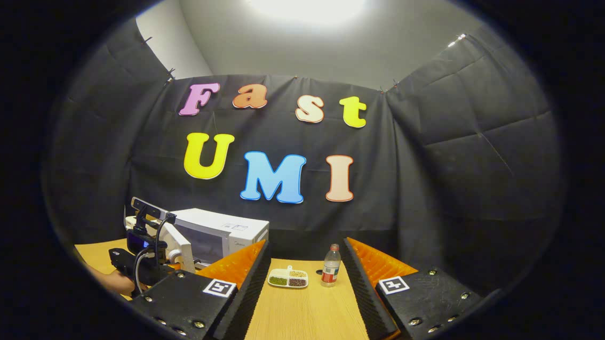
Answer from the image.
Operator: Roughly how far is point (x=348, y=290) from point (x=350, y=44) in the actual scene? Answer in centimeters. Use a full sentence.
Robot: Point (x=350, y=44) lies at a distance from point (x=348, y=290) of about 255.0 cm.
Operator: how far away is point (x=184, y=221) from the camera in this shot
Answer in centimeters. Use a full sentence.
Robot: Point (x=184, y=221) is at a depth of 46.6 cm.
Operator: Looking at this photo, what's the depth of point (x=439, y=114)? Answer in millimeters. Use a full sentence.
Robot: Relative to the camera, point (x=439, y=114) sits at a depth of 584 mm.
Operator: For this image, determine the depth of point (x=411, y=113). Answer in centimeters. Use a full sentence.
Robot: From the lens, point (x=411, y=113) is about 78.2 cm away.
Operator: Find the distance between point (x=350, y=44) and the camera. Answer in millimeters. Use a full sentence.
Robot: The range from the camera to point (x=350, y=44) is 1511 mm.
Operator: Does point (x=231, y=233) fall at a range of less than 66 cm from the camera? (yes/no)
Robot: yes
